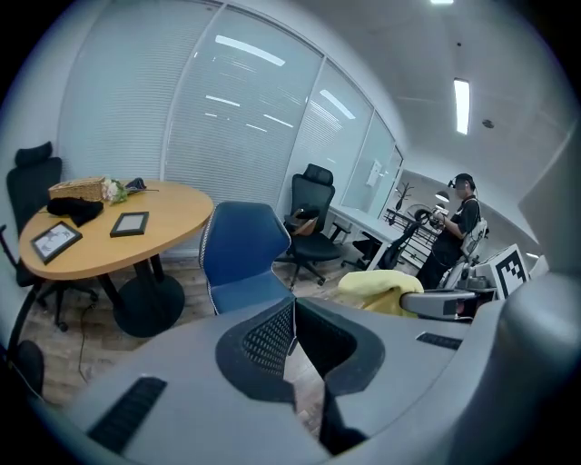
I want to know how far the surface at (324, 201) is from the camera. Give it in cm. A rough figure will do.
It's roughly 146 cm from the lens.
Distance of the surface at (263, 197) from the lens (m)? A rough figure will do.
Depth: 1.30 m.
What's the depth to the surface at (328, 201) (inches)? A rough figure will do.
That's 58 in.
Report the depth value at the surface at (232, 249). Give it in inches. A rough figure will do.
Depth: 22 in.
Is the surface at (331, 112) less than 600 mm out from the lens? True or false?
false
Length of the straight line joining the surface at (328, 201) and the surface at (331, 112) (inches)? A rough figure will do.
Approximately 40 in.
